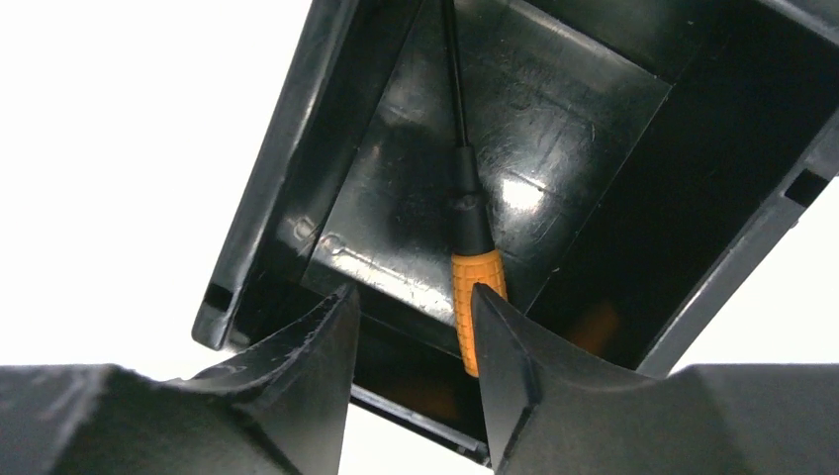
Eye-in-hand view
Query: For the next grasp on the bin seen at x=564, y=119, shift left or shift right?
Result: right
Query: How much left-right adjustment before the fingers are lined up with the screwdriver seen at x=479, y=269?
Result: right by 2.7 centimetres
Query: what's the forward distance to the screwdriver seen at x=479, y=269 from the fingertips along the approach axis
Result: 2.9 centimetres
